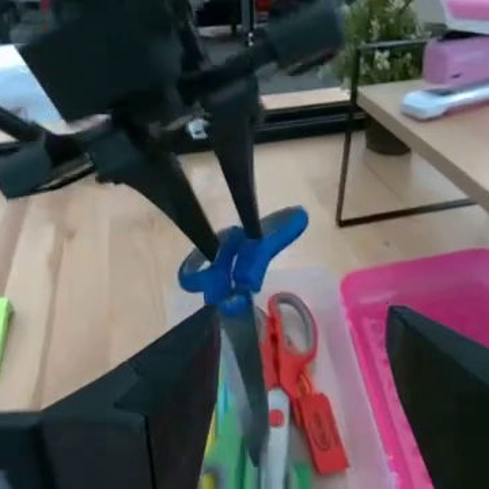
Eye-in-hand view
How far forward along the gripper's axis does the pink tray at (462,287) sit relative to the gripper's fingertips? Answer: 23.7 cm.
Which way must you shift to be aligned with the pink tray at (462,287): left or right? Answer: Right.
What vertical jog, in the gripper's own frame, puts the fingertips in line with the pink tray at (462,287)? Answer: 10.7 cm down.
